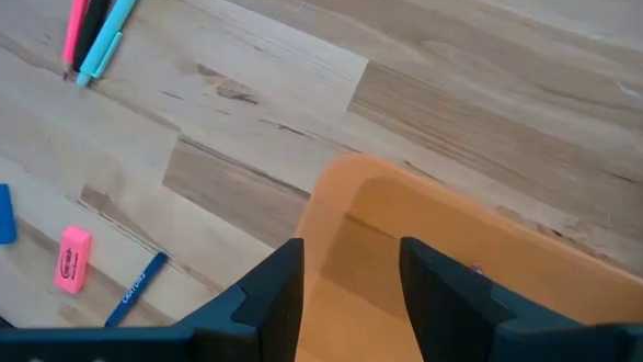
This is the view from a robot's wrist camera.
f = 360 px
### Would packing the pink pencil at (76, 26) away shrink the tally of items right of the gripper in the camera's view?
no

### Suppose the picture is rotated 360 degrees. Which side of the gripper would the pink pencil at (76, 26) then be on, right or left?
left

